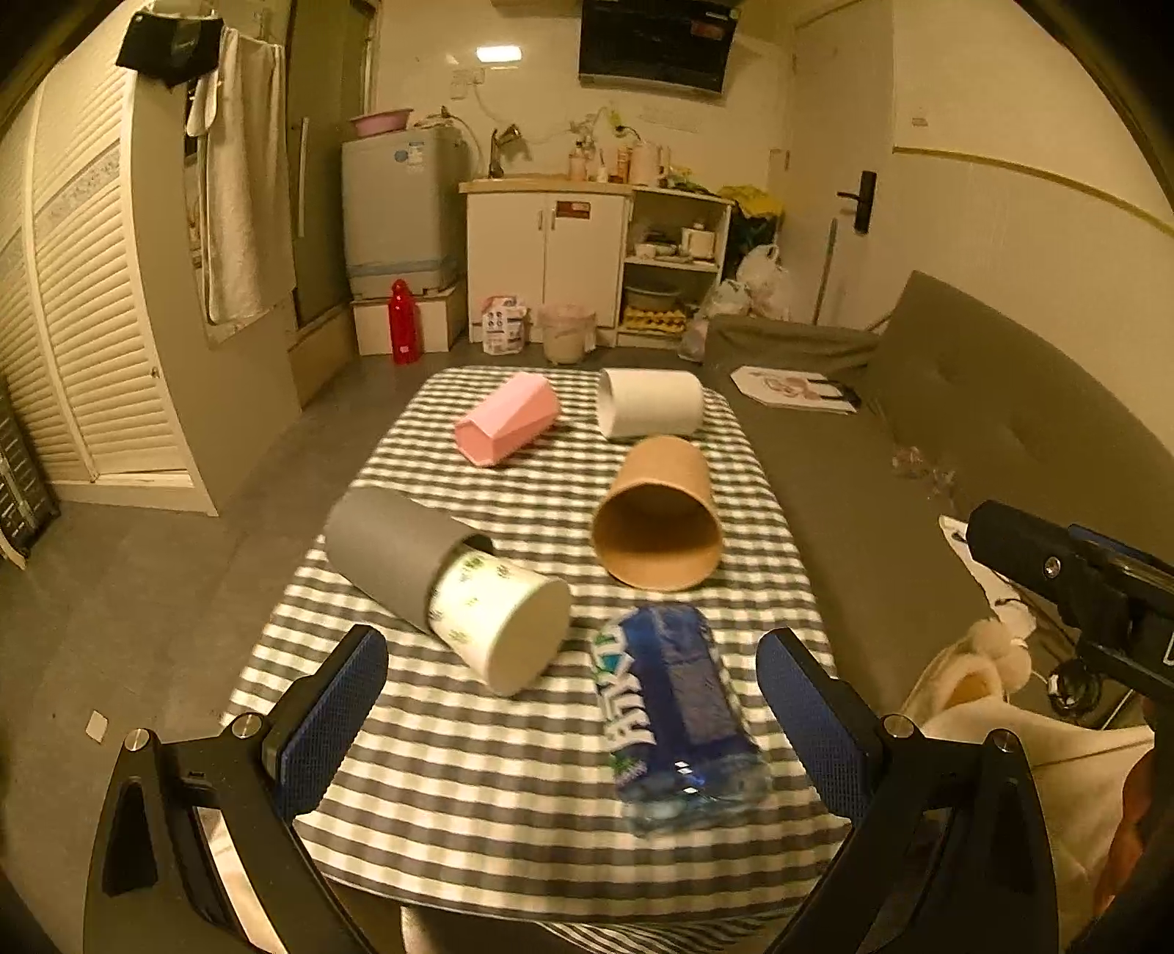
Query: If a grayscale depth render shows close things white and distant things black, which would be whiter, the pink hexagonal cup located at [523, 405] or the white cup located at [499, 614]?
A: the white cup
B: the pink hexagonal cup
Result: A
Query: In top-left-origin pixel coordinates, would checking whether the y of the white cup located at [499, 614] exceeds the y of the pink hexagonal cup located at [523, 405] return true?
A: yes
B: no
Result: A
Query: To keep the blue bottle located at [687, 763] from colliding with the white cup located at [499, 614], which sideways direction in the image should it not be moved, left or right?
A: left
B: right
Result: A
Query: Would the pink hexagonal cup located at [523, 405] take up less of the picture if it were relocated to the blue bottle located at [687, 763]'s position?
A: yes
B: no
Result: B
